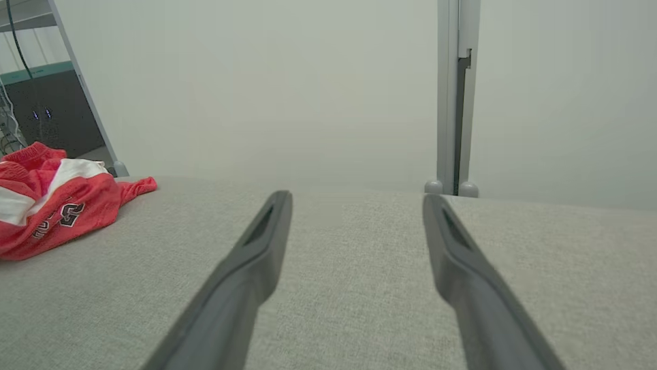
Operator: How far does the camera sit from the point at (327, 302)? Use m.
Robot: 0.255
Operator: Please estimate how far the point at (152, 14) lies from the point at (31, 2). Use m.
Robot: 0.603
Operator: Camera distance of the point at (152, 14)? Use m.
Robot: 0.782
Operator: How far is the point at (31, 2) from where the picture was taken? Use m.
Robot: 1.056
